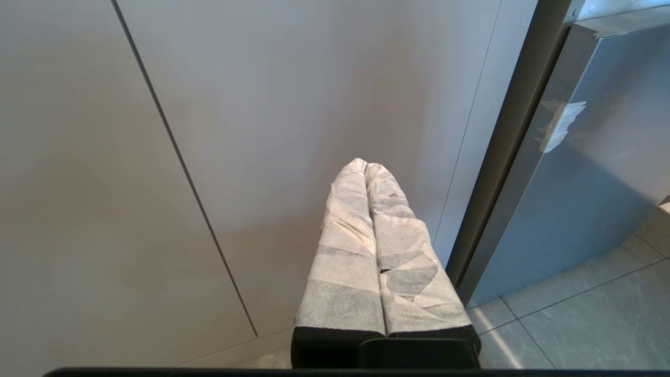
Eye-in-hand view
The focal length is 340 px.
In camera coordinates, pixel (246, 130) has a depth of 44.7 cm.
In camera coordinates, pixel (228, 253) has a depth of 59.6 cm.
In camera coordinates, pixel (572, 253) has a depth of 98.1 cm.
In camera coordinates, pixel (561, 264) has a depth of 101.6 cm.
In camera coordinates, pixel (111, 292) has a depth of 55.6 cm.
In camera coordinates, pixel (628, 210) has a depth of 90.1 cm.
